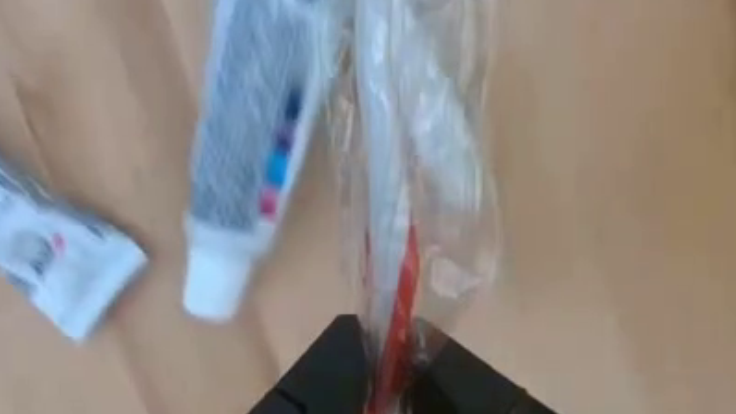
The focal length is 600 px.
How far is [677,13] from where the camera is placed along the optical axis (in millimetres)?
143

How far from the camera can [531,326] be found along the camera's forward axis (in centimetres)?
15.9

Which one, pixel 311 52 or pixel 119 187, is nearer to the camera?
pixel 311 52

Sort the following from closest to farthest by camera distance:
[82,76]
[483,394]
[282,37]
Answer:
1. [483,394]
2. [282,37]
3. [82,76]

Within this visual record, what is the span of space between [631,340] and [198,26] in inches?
5.45

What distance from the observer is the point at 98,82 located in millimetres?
162

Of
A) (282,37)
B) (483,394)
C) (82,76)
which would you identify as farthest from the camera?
(82,76)

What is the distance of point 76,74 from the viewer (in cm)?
16.3

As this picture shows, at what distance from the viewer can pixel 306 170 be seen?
159mm

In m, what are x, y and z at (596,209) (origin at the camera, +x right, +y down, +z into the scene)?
(0.056, 0.001, 0.152)

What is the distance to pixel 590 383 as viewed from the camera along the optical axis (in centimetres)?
15.9

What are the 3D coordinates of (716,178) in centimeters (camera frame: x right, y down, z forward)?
(8.3, -0.7, 14.7)

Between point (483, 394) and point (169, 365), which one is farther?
point (169, 365)

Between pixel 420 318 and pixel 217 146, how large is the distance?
68mm

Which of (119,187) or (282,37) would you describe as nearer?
(282,37)

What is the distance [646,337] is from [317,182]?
3.69 inches

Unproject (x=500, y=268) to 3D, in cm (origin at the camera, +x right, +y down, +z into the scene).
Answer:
(3.4, 1.6, 15.7)

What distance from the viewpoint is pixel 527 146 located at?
15.2 centimetres

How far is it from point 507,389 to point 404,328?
24mm

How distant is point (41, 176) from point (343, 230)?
90 millimetres

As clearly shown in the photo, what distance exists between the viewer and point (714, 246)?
0.491 ft

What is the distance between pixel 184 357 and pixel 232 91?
0.269ft

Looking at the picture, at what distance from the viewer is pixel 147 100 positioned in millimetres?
162
